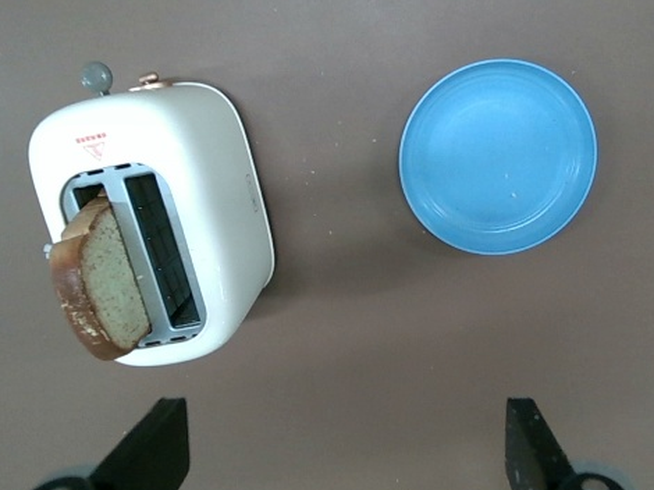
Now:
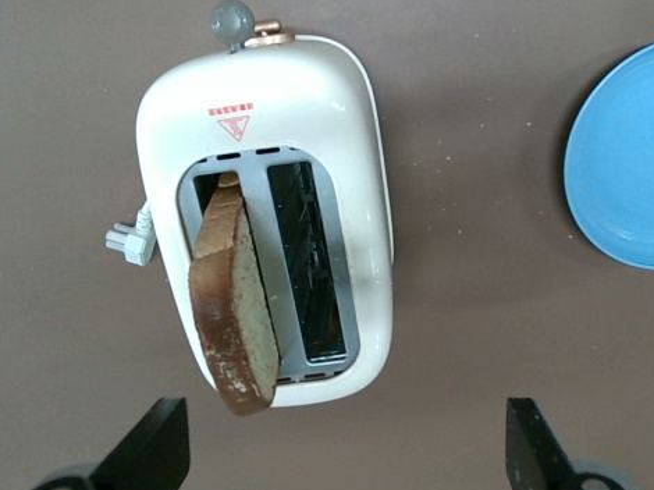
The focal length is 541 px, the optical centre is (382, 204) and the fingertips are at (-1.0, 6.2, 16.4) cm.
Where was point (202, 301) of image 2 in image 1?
[58, 269]
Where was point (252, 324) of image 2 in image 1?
[109, 290]
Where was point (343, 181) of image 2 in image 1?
[179, 186]
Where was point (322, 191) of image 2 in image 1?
[164, 194]
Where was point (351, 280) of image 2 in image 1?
[192, 259]
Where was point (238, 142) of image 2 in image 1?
[99, 161]
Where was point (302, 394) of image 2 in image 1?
[169, 354]
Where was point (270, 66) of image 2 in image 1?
[118, 105]
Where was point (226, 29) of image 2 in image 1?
[91, 82]
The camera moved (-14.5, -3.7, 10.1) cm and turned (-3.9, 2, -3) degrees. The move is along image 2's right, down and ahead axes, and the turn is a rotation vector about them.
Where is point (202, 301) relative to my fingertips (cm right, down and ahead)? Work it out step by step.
Match in image 1: (58, 269)
Lens distortion: small
Without the rotation = (58, 269) rotated by (3.9, -2, 3) degrees = (31, 215)
Disparity in x = 31 - 202 = -171 px
Pixels from centre = 31 - 382 = -351 px
Depth = (focal length * move right - pixels from centre * move ahead) / disparity = (541 * (-14.5) - (-351) * 10.1) / (-171) = (-7844.5 - (-3545.1)) / (-171) = -4299.4 / (-171) = 25.1 cm
Right of the camera = (x - centre x) * depth / focal length = (202 - 382) * 25.1 / 541 = -8.4 cm
Down from the camera = (y - centre y) * depth / focal length = (301 - 204) * 25.1 / 541 = 4.5 cm
From the fingertips = (right, down, depth) - fingertips = (-8.4, 4.5, 25.1) - (-1.0, 6.2, 16.4) = (-7.4, -1.7, 8.7) cm
Between the fingers? no
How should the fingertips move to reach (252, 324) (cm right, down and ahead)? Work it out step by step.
Match in image 1: (109, 290)
Lens distortion: small
Without the rotation = (109, 290) rotated by (3.9, -2, 3) degrees = (84, 239)
Disparity in x = 84 - 252 = -168 px
Pixels from centre = 84 - 382 = -298 px
Depth = (focal length * move right - pixels from centre * move ahead) / disparity = (541 * (-14.5) - (-298) * 10.1) / (-168) = (-7844.5 - (-3009.8)) / (-168) = -4834.7 / (-168) = 28.8 cm
Right of the camera = (x - centre x) * depth / focal length = (252 - 382) * 28.8 / 541 = -6.9 cm
Down from the camera = (y - centre y) * depth / focal length = (324 - 204) * 28.8 / 541 = 6.4 cm
From the fingertips = (right, down, depth) - fingertips = (-6.9, 6.4, 28.8) - (-1.0, 6.2, 16.4) = (-5.9, 0.2, 12.4) cm
Between the fingers? no
